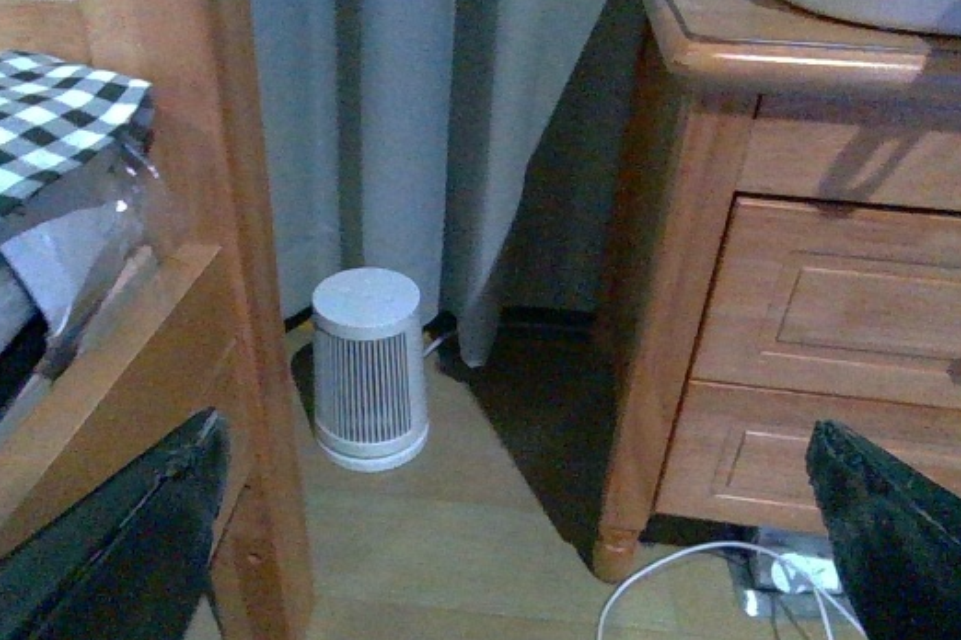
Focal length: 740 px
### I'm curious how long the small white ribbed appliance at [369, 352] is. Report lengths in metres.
Roughly 0.226 metres.

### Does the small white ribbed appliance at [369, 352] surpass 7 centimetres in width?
Yep.

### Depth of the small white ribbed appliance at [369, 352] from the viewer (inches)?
Roughly 30.0 inches.

